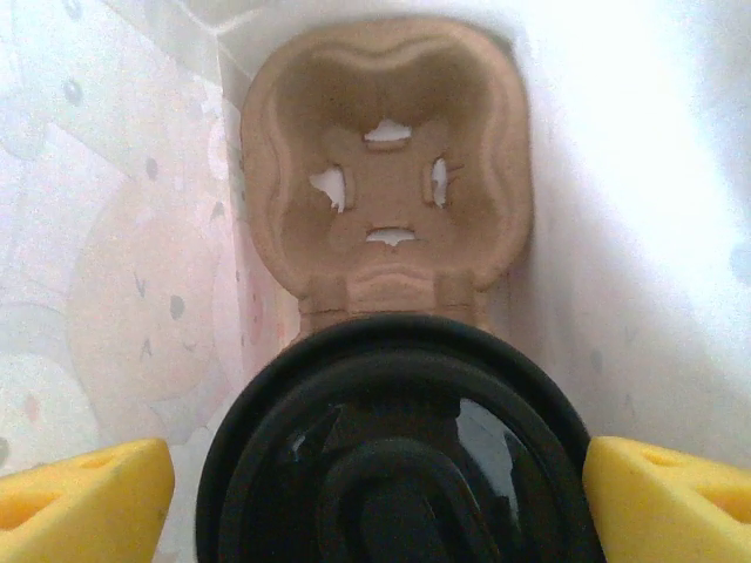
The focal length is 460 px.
After turning the picture upside down, would the brown pulp carrier at (380, 153) end up nearer the bottom edge than the round black lid at (394, 450)?
Answer:
yes
If the round black lid at (394, 450) were perfectly sharp in this shot, would any blur on the brown pulp carrier at (380, 153) come from it being behind the focus or in front of the focus?
Answer:
behind the focus
